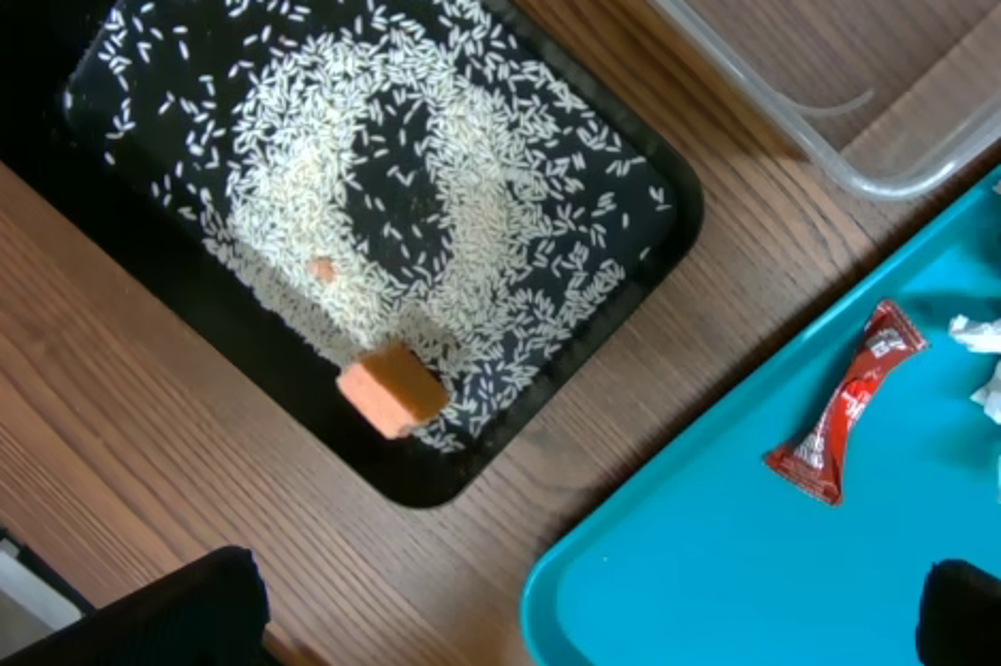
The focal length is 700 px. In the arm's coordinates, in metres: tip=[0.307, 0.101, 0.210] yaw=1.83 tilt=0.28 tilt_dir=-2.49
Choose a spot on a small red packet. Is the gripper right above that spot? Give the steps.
Small red packet: at (807, 464)
Spot straight below the gripper: (644, 320)
Error right in the image ≈ 0.071 m
Error up in the image ≈ -0.056 m
Image right, in the arm's axes = (cos(yaw), sin(yaw)) = (cos(1.83), sin(1.83)) = (-0.256, 0.967)
Image up, in the arm's axes = (-sin(yaw), cos(yaw)) = (-0.967, -0.256)
Move = error right × image right + error up × image up = 0.071 × (-0.256, 0.967) + (-0.056) × (-0.967, -0.256) = (0.036, 0.083) m
Goal = tip + move = (0.307, 0.101) + (0.036, 0.083) = (0.343, 0.184) m
Distance to move = √(0.036² + 0.083²) = 0.090 m
Lined up (within 0.02 m)? 0.090 ≥ 0.02, so no
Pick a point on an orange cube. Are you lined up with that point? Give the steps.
Orange cube: at (389, 385)
Spot straight below the gripper: (644, 320)
Error right in the image ≈ -0.105 m
Error up in the image ≈ -0.025 m
Image right, in the arm's axes = (cos(yaw), sin(yaw)) = (cos(1.83), sin(1.83)) = (-0.256, 0.967)
Image up, in the arm's axes = (-sin(yaw), cos(yaw)) = (-0.967, -0.256)
Move = error right × image right + error up × image up = -0.105 × (-0.256, 0.967) + (-0.025) × (-0.967, -0.256) = (0.051, -0.095) m
Goal = tip + move = (0.307, 0.101) + (0.051, -0.095) = (0.358, 0.006) m
Distance to move = √(0.051² + (-0.095)²) = 0.108 m
Lined up (within 0.02 m)? 0.108 ≥ 0.02, so no
